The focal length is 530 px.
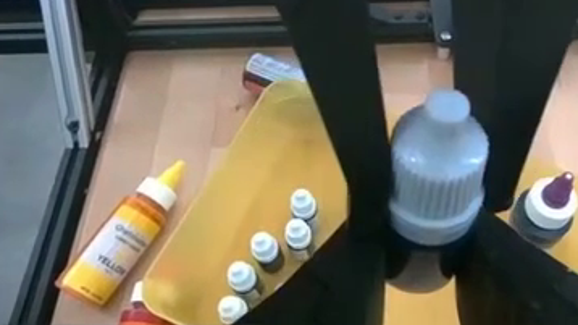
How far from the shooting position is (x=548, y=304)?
6.3 centimetres

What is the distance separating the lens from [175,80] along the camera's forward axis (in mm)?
498

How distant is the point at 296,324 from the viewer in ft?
0.201

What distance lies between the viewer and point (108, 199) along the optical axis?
443mm

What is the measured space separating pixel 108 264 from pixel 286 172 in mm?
142

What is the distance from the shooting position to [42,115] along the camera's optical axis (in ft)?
5.316

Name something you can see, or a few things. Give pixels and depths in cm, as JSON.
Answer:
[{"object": "grey-white cap", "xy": [436, 220], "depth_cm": 8.3}]

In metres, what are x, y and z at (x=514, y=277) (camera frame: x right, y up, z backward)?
(0.032, -0.016, -0.071)

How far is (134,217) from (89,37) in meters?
0.182

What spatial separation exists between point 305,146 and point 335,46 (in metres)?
0.357

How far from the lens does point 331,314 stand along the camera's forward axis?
6.4cm

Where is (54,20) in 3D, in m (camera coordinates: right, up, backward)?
(-0.185, 0.114, -0.444)

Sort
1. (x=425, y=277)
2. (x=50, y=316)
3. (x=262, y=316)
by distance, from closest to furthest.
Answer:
(x=262, y=316), (x=425, y=277), (x=50, y=316)

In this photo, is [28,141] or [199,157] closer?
[199,157]

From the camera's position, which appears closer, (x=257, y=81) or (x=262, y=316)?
(x=262, y=316)

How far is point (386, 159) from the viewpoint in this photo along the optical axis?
81 millimetres

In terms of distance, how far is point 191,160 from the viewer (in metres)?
0.449
